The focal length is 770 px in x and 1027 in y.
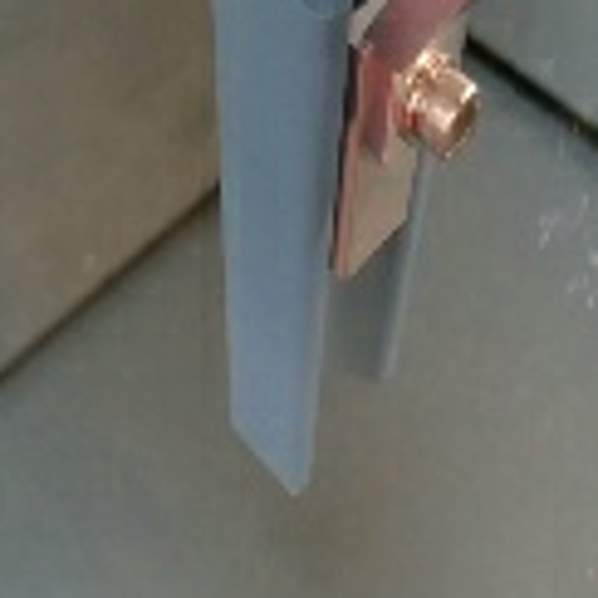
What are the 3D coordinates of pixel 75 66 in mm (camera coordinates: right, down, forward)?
(-84, -66, 288)

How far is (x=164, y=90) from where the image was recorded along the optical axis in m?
0.308

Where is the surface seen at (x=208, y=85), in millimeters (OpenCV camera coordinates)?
(-38, -66, 320)

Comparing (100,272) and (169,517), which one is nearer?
(169,517)

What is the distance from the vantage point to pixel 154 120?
306mm

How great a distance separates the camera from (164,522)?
0.840 feet

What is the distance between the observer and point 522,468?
10.61 inches

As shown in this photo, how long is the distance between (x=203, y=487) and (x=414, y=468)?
0.073 metres

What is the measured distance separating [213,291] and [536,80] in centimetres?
16.8

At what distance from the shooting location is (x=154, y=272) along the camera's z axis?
0.308 m

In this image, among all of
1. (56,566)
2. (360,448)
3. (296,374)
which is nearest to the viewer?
(296,374)

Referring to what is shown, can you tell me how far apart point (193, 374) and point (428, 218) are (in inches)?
4.42

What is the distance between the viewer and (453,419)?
0.913ft

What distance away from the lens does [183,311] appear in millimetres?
299

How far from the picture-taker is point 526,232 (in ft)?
1.060

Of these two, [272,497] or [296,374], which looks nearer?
[296,374]

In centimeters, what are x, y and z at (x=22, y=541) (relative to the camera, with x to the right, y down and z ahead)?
(-9.3, 6.1, 25.1)

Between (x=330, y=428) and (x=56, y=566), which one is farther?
(x=330, y=428)

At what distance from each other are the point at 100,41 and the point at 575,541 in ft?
0.716

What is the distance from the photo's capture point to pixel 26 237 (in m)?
0.279

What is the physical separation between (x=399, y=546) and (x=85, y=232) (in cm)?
14.5

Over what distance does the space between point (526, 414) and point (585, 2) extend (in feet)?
0.497

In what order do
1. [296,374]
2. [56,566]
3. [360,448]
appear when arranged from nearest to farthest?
[296,374] < [56,566] < [360,448]
